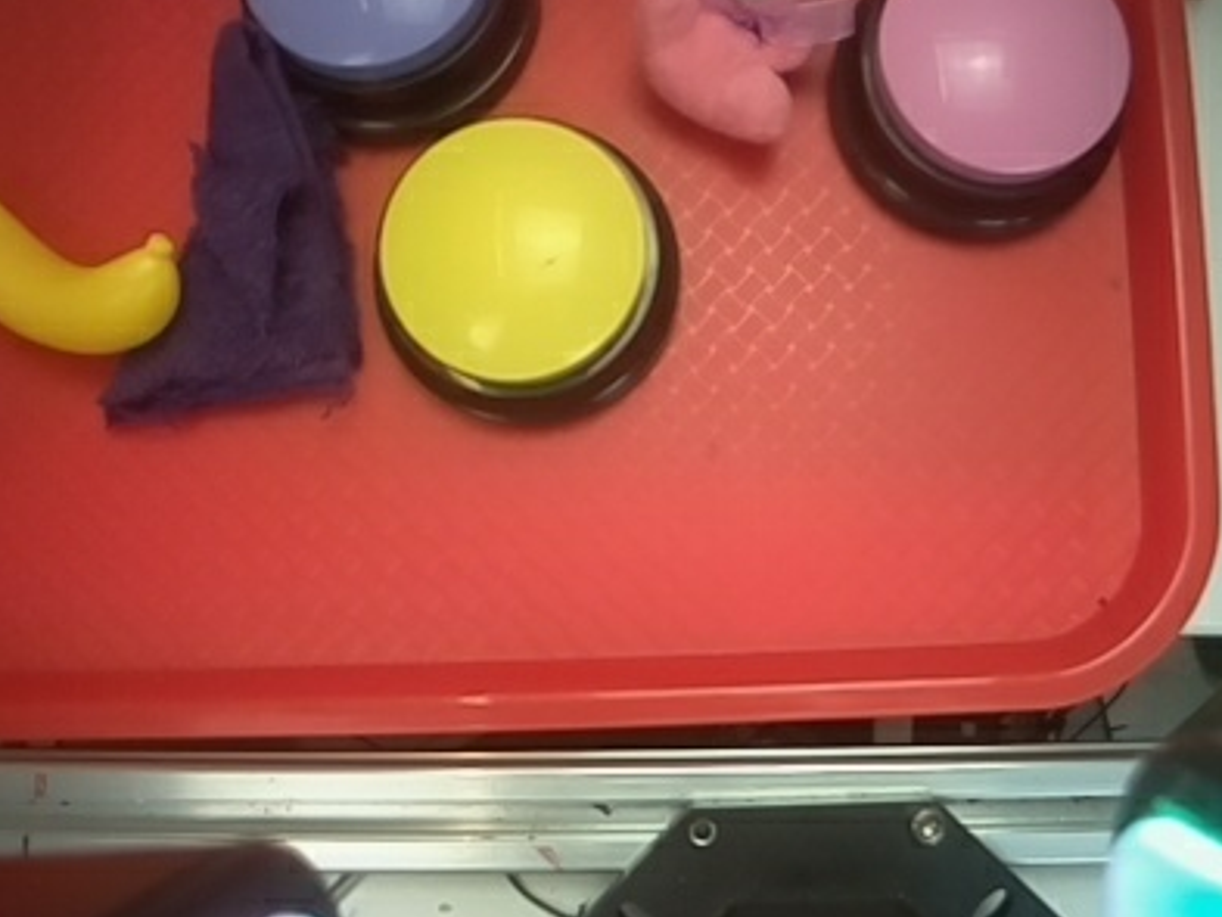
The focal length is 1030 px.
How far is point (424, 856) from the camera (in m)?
0.292
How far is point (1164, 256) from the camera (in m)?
0.297
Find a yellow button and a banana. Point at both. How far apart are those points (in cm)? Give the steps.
Yellow button: pixel (520, 231), depth ≈ 26.9 cm
Banana: pixel (85, 309), depth ≈ 27.1 cm
Gap in the image plane ≈ 12.2 cm
Depth gap = 27.1 - 26.9 = 0.2 cm
Total distance = sqrt(gap in the image plane^2 + depth gap^2) = sqrt(12.2^2 + 0.2^2) = 12.2 cm
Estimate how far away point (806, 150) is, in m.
0.305
